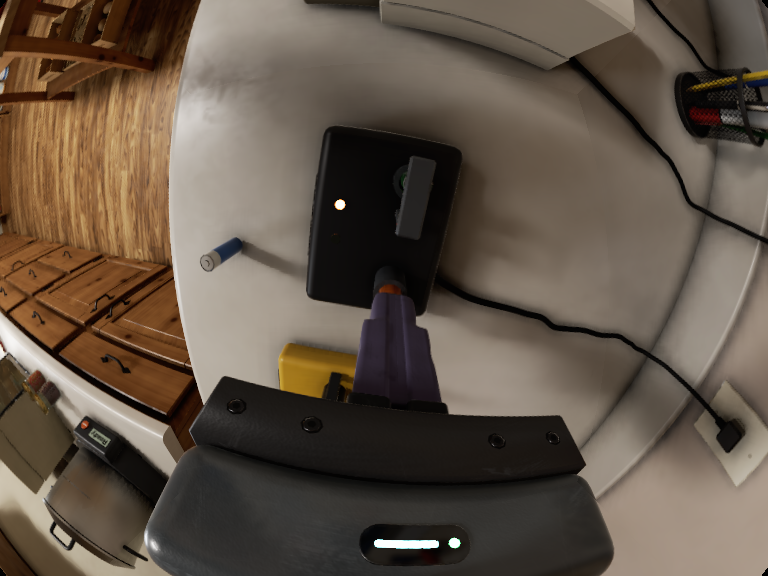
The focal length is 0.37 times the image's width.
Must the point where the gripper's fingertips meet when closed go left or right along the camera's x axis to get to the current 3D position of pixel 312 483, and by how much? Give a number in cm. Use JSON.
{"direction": "left", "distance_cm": 1.6}

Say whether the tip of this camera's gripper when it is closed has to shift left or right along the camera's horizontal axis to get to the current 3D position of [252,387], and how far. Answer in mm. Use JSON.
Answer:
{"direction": "left", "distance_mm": 35}

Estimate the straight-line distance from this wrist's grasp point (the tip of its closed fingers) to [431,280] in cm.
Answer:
6.4

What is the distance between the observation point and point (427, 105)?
182 millimetres

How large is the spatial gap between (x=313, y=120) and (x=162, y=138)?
1390 millimetres

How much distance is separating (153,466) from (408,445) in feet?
2.779

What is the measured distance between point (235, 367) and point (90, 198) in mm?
1918

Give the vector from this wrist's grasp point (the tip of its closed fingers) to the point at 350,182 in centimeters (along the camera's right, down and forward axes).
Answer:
(-2.5, -8.4, 2.3)

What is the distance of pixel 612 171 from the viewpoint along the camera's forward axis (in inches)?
7.52

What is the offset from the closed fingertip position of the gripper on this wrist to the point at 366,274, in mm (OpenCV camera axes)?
(-16, -25, 49)

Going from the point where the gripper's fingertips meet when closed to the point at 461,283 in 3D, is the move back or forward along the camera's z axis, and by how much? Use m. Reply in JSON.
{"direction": "forward", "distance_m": 0.089}

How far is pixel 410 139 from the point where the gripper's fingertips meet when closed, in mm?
112

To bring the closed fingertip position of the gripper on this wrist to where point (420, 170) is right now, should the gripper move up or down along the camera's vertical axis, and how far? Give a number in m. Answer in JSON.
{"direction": "up", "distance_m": 0.068}

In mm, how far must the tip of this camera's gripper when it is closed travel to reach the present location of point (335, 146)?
112

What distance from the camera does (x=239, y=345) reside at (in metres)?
0.275

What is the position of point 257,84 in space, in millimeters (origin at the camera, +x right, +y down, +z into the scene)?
(-101, -163, 173)

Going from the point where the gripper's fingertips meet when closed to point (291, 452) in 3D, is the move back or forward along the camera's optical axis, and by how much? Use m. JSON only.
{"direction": "back", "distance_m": 0.105}

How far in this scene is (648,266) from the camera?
0.746 ft

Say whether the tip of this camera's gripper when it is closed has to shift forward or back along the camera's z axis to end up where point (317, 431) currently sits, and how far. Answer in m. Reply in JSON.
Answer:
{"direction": "back", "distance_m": 0.098}

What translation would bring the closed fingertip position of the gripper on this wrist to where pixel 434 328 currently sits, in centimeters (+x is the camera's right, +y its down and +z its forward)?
(4.4, 2.2, 10.8)
